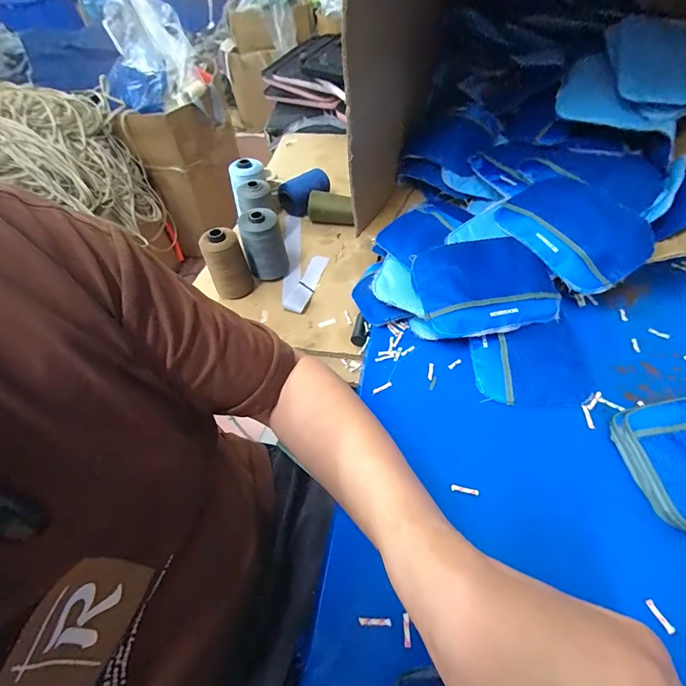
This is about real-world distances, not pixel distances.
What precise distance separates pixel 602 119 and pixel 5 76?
181.9 centimetres

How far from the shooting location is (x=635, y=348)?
49.4cm

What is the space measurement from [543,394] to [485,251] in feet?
0.727

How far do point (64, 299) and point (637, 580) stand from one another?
515 millimetres

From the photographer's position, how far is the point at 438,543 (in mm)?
184

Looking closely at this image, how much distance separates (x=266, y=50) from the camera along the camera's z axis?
7.352ft

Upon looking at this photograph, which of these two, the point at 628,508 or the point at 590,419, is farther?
the point at 590,419

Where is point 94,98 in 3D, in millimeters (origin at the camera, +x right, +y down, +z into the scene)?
(-868, -856, 1219)

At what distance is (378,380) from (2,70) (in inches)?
68.88

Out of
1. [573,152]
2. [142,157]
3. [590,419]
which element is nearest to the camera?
[590,419]

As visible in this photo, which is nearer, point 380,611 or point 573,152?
point 380,611

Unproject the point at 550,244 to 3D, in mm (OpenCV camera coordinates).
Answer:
(304, -144, 510)

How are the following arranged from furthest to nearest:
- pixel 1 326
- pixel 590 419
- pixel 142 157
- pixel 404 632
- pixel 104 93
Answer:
pixel 142 157
pixel 104 93
pixel 590 419
pixel 404 632
pixel 1 326

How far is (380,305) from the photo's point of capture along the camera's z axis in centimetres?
52.7

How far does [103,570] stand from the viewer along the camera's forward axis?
233 millimetres

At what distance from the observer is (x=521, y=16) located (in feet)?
2.032

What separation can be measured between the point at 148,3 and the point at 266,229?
129.5 cm

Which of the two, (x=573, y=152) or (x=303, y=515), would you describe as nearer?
(x=303, y=515)

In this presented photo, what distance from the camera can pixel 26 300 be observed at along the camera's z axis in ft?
0.586

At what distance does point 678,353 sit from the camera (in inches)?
19.12

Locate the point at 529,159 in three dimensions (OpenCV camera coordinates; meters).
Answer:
(0.342, -0.336, 0.639)

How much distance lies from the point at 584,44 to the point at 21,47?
1697mm

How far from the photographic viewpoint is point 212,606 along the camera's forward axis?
1.029 ft
